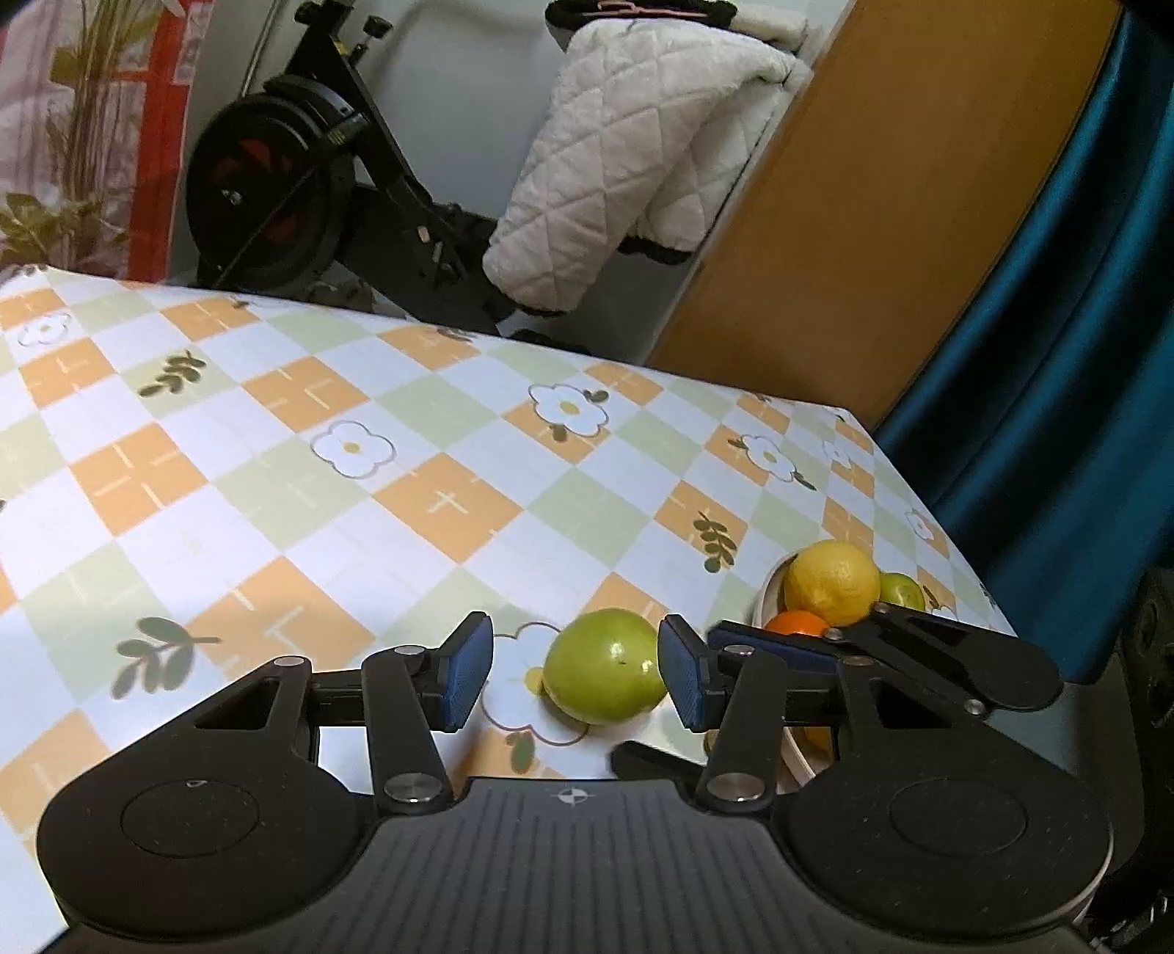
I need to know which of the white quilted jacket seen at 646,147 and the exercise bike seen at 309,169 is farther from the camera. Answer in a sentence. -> Of the white quilted jacket seen at 646,147 and the exercise bike seen at 309,169, the one with the larger depth is the exercise bike.
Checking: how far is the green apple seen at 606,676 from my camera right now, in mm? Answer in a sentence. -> The estimated depth of the green apple seen at 606,676 from the camera is 189 mm.
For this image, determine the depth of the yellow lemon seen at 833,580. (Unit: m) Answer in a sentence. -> The range from the camera to the yellow lemon seen at 833,580 is 0.264 m.
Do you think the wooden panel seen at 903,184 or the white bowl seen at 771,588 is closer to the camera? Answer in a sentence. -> In the comparison between the wooden panel seen at 903,184 and the white bowl seen at 771,588, the closer to the camera is the white bowl.
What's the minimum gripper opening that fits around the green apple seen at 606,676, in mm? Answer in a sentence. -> Edge to edge, the green apple seen at 606,676 spans 45 mm.
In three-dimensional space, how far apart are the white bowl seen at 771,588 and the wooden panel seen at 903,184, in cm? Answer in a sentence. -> In the real scene, the white bowl seen at 771,588 and the wooden panel seen at 903,184 are separated by 51.8 cm, point to point.
